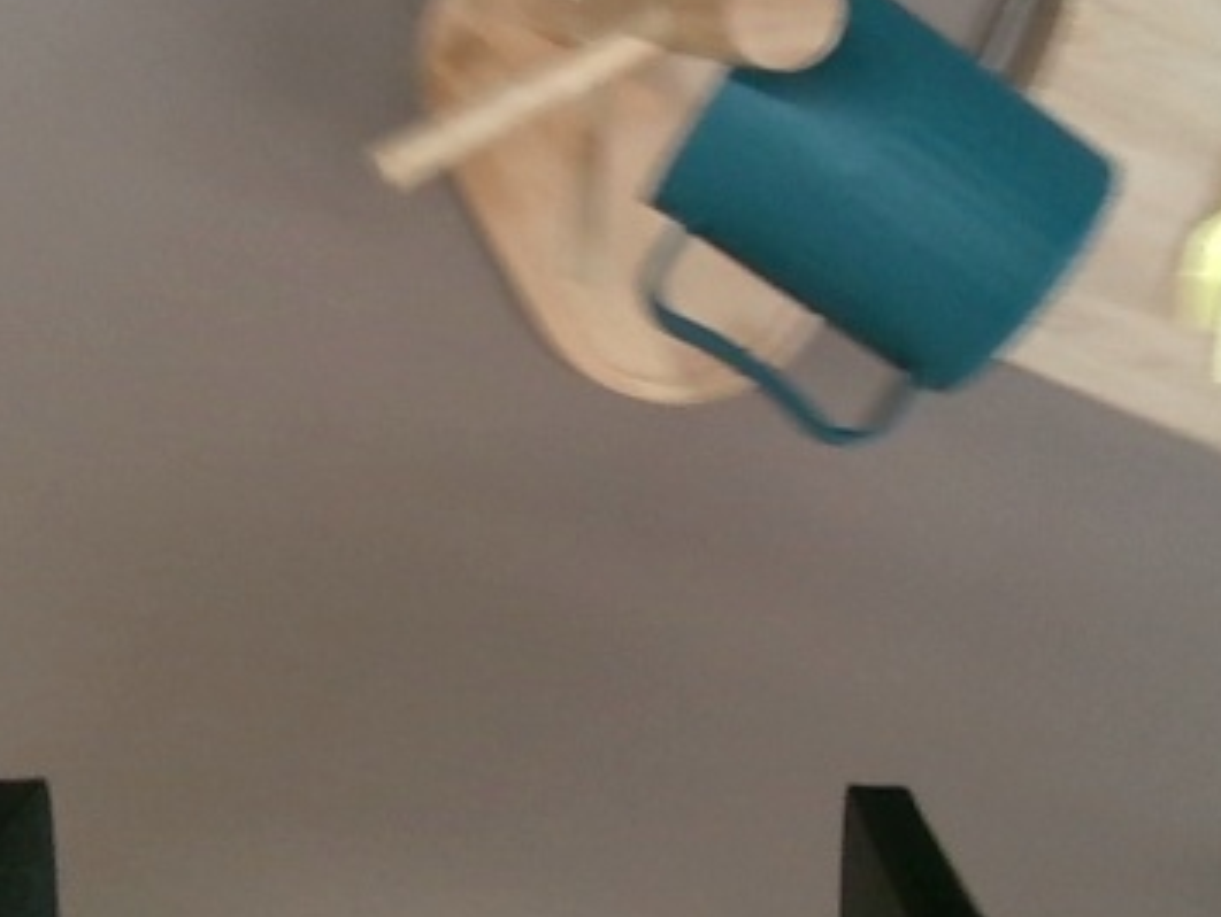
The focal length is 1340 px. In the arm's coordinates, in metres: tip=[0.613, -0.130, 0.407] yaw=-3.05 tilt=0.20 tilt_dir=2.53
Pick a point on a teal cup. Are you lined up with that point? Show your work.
Teal cup: pixel (884, 187)
Where the gripper would land: (353, 301)
Error right in the picture ≈ 0.121 m
Error up in the picture ≈ 0.065 m
Picture right, in the arm's axes = (cos(yaw), sin(yaw)) = (cos(-3.05), sin(-3.05)) = (-0.996, -0.091)
Picture up, in the arm's axes = (-sin(yaw), cos(yaw)) = (0.091, -0.996)
Move = error right * picture right + error up * picture up = 0.121 * (-0.996, -0.091) + 0.065 * (0.091, -0.996) = (-0.115, -0.076) m
Target = tip + move = (0.613, -0.130) + (-0.115, -0.076) = (0.498, -0.206) m
Length of the move = sqrt((-0.115)^2 + (-0.076)^2) = 0.138 m
Lined up (within 0.02 m)? 0.138 >= 0.02, so no
